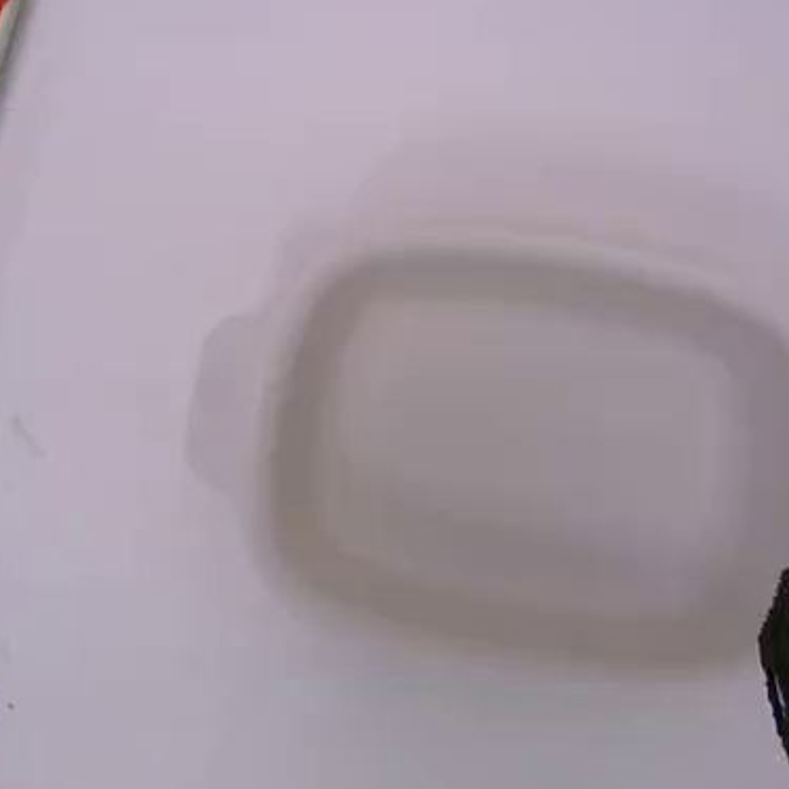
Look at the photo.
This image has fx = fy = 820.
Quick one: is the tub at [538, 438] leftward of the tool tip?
No.

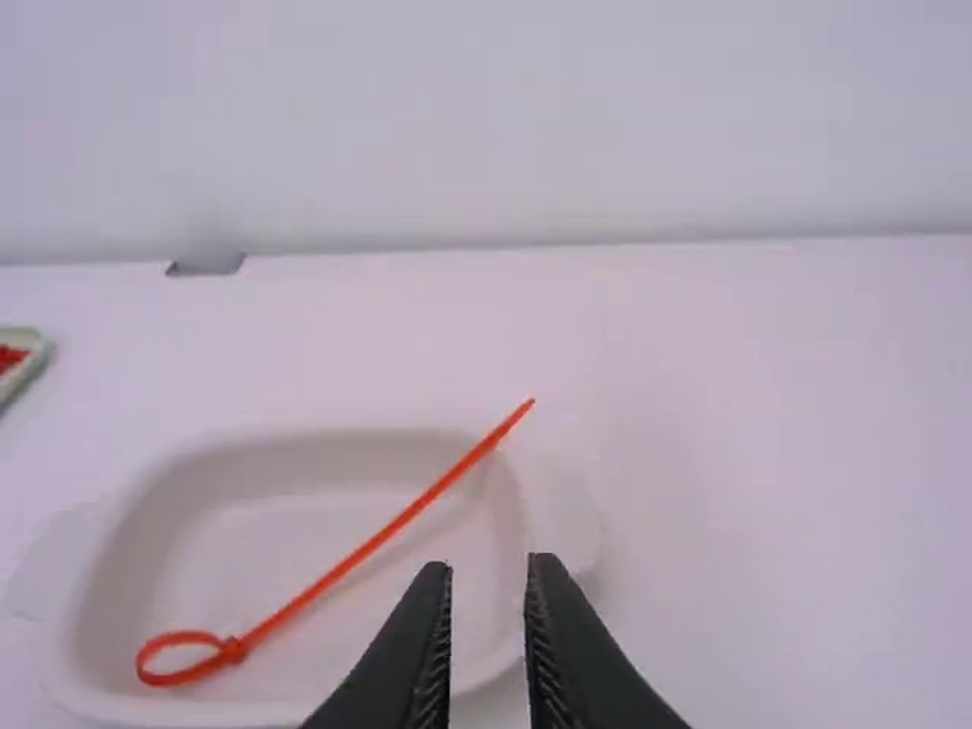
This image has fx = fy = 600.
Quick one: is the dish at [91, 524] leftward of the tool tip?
Yes.

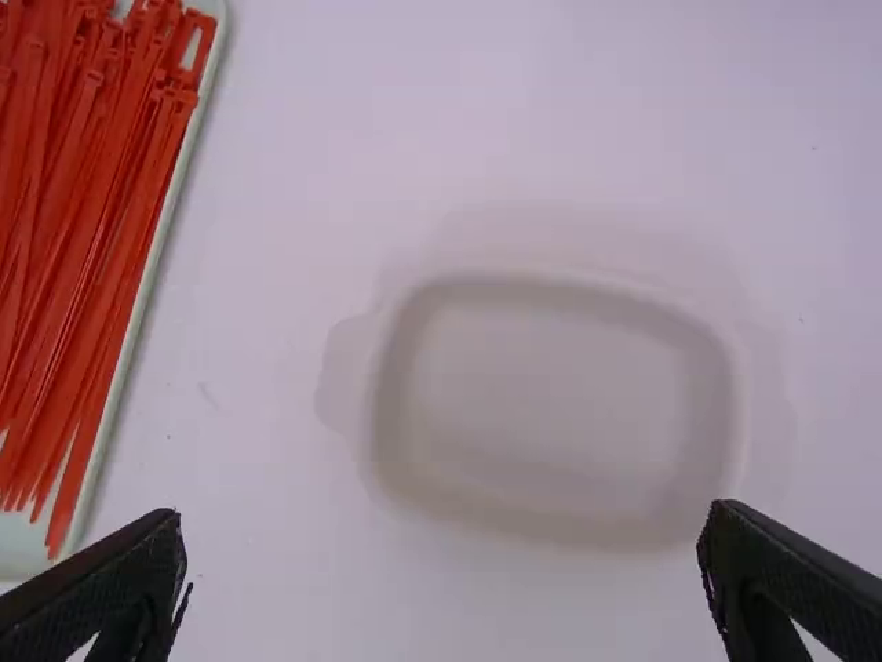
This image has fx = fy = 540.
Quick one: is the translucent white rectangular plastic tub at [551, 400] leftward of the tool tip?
No.

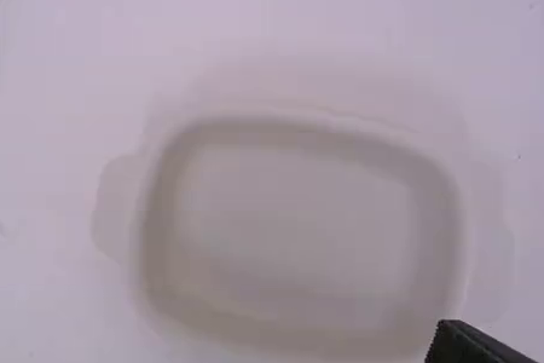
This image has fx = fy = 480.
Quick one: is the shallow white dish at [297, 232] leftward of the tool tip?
No.

